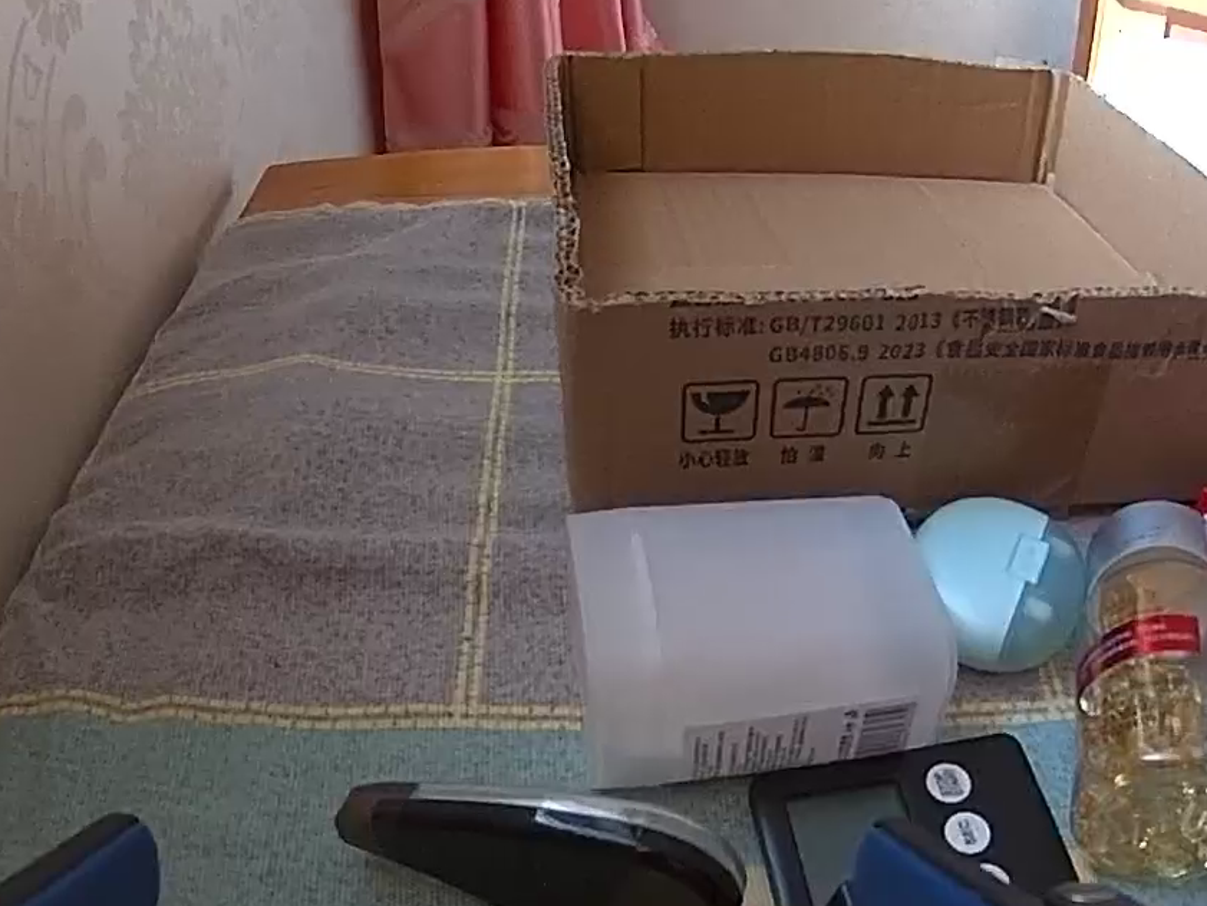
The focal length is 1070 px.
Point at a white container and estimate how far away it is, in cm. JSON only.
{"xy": [739, 635], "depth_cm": 22.3}
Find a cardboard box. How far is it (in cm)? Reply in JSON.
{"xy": [1123, 323], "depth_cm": 25.0}
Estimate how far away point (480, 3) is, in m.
0.848
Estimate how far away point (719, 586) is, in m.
0.233
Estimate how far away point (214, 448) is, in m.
0.335
